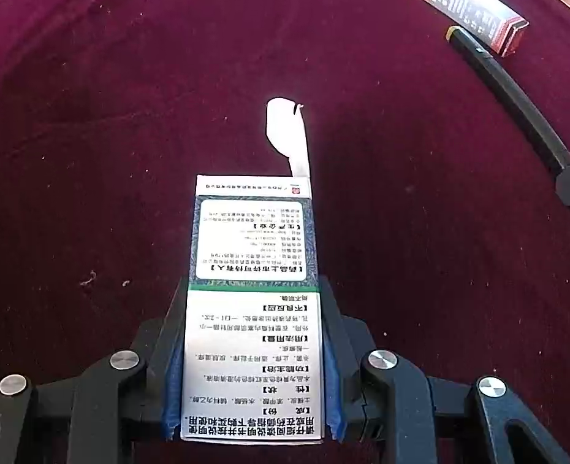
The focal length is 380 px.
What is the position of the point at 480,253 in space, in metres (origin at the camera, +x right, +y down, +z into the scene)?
(0.081, 0.011, 0.142)

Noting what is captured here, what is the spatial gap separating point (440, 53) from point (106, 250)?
0.215 m

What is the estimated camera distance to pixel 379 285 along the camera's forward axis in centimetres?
13.4

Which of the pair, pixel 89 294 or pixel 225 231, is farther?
pixel 89 294

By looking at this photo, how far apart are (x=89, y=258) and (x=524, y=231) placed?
0.606ft

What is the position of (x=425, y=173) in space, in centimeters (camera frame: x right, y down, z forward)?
(6.3, -2.5, 15.8)

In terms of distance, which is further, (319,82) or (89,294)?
(319,82)

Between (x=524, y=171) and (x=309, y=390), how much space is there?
15.6cm

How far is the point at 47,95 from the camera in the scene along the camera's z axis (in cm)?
16.7

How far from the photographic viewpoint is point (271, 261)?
98 mm

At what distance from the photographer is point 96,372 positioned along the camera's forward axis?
0.231ft

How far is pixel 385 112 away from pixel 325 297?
0.366 ft

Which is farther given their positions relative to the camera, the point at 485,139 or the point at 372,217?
the point at 485,139

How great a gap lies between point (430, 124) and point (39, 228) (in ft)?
0.611

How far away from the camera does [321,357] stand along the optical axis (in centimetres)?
8.9

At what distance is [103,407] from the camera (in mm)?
62

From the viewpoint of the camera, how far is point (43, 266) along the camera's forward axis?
0.412 ft

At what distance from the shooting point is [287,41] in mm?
195

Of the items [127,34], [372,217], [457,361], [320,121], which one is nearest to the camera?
[457,361]

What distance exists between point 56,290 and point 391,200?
137mm

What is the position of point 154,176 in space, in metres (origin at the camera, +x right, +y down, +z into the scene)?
(-0.054, -0.022, 0.148)

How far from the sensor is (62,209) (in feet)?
0.450

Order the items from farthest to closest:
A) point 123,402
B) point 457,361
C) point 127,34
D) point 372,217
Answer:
point 127,34
point 372,217
point 457,361
point 123,402
